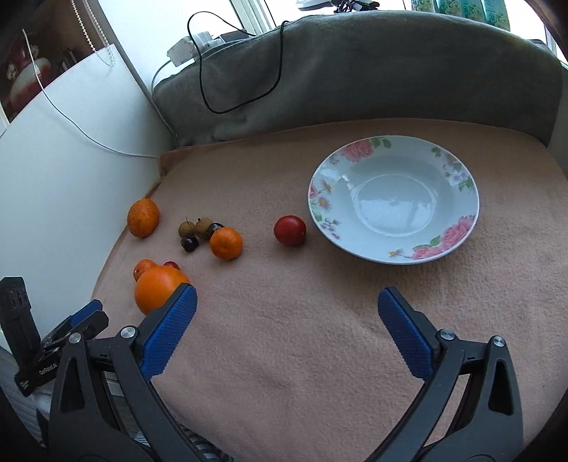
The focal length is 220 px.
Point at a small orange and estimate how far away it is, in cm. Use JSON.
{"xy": [227, 242], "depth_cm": 22.9}
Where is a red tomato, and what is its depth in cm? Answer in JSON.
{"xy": [289, 229], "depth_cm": 21.5}
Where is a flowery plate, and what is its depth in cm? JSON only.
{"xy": [458, 231], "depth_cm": 14.3}
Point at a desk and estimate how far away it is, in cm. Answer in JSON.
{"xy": [284, 355], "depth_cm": 15.6}
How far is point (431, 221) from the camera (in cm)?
17.9
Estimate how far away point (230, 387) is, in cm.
14.8
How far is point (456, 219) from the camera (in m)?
0.15
